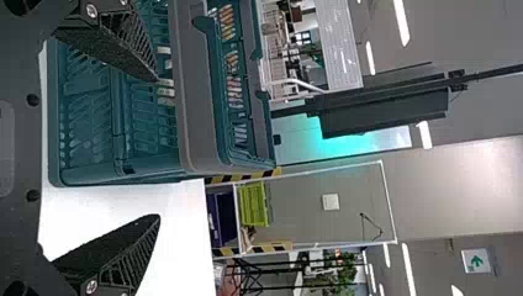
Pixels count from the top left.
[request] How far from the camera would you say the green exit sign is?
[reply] About 278.8 cm.
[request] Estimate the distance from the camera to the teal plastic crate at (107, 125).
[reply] About 35.0 cm.
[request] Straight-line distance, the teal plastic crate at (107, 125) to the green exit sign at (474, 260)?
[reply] About 363.5 cm.
